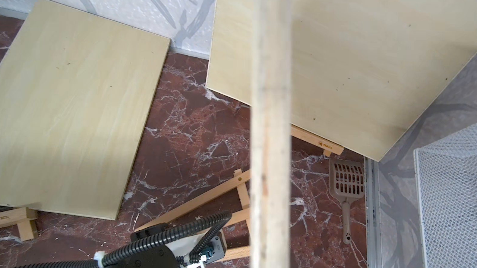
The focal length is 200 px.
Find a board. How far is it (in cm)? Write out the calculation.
Location: (67, 97)
Edge pixels: (33, 208), (92, 14)
Span in pixels = √((92 − 33)² + (208 − 14)²) = 203 px
Actual span ≈ 44.3 cm
Depth = focal length × actual span ÷ span in pixels = 200 × 44.3 ÷ 203 = 43.6 cm
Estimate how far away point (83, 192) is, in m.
0.42
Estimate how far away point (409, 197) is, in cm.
48.8
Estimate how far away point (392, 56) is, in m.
0.36
